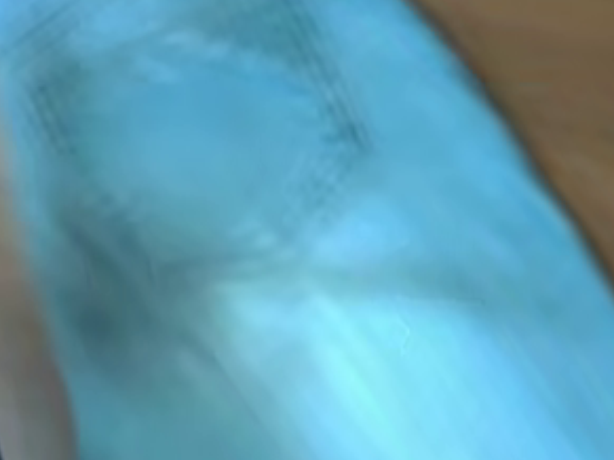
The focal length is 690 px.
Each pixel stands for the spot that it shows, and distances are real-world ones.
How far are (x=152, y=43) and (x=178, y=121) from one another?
0.04 meters

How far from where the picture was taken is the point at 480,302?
28.9 cm

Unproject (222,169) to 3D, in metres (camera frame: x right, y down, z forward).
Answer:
(-0.037, -0.027, 0.305)

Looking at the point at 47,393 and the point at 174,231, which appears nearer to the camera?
the point at 174,231

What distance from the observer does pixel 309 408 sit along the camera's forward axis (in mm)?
299

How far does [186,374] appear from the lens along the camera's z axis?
307 mm

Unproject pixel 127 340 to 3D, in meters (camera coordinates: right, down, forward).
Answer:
(-0.079, 0.048, 0.310)

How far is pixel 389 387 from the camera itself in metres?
0.29

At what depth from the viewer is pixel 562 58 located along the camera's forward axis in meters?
0.31

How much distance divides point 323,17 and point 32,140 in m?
0.14

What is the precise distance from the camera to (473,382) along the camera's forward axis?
0.29m

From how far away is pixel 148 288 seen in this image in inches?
12.08

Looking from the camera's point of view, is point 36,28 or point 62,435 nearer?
point 36,28

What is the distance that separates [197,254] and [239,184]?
0.04 meters

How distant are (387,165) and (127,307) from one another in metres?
0.13

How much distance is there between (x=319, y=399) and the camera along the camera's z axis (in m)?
0.30

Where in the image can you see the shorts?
(288, 239)

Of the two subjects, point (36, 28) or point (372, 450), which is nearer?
point (372, 450)
